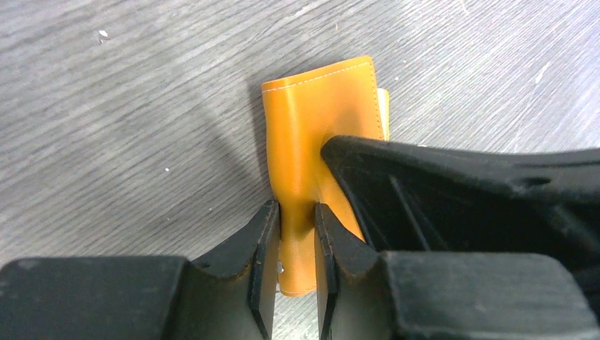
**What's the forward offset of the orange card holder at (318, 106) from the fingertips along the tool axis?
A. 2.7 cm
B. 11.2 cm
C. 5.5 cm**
A

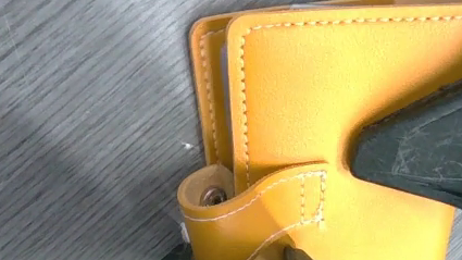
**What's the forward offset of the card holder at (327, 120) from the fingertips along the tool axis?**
1.5 cm

